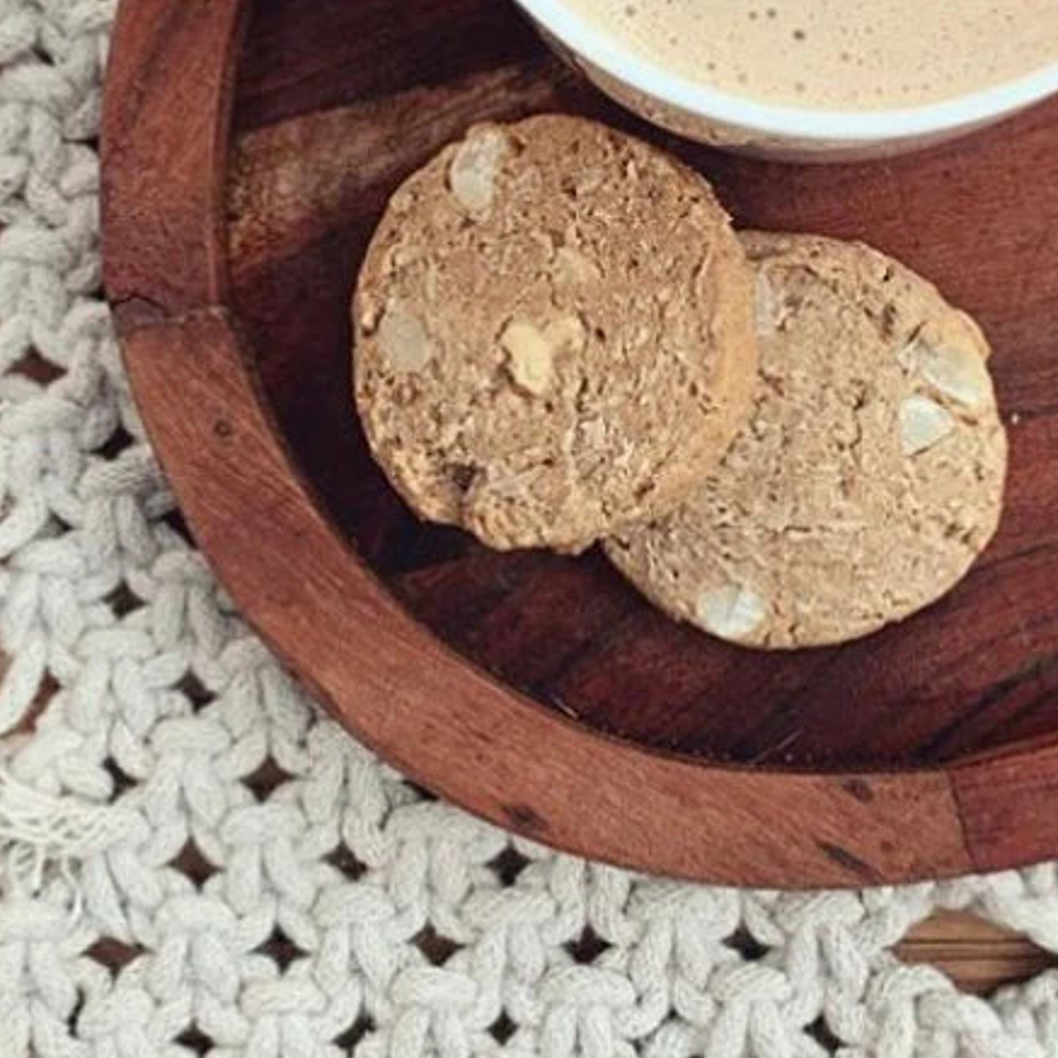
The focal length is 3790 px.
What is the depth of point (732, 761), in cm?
43.7
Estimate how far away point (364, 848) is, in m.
0.455
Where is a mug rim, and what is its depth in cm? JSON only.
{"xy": [846, 117], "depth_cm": 37.9}
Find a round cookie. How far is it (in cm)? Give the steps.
Location: (553, 335)
Endpoints: (509, 543), (591, 122)
Apparent span = √((591 − 509)² + (543 − 122)²) = 429 px
Physical span ≈ 4.8 cm
Depth = focal length × physical span / apparent span = 3790 × 4.8 / 429 = 42.4 cm
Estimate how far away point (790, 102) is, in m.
0.385
